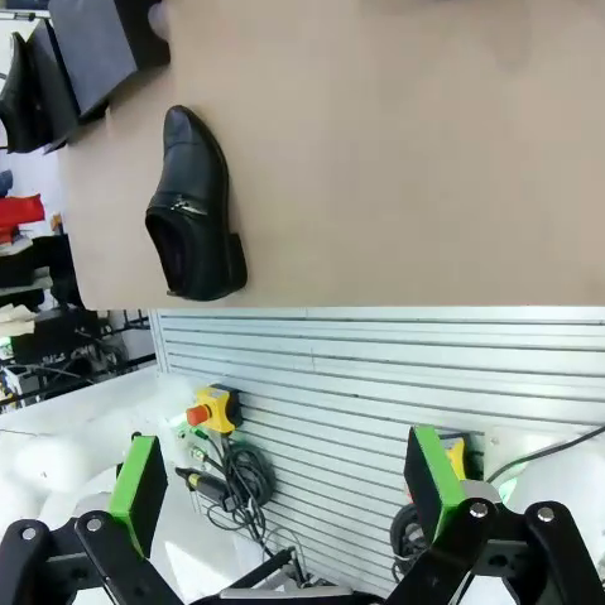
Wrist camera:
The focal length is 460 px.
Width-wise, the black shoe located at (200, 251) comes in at 104 millimeters.
